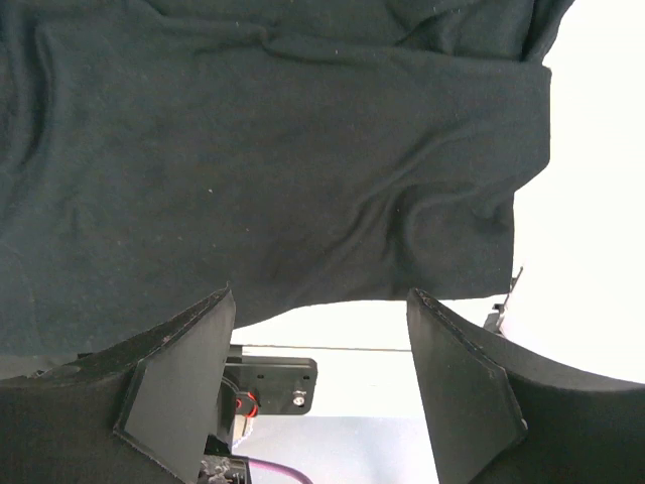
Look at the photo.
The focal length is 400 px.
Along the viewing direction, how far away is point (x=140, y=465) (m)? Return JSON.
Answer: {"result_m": 0.075}
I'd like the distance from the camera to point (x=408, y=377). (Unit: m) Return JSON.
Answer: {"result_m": 0.372}
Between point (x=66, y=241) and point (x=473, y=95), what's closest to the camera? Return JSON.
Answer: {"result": "point (x=473, y=95)"}
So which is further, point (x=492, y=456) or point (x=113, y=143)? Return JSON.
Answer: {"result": "point (x=113, y=143)"}
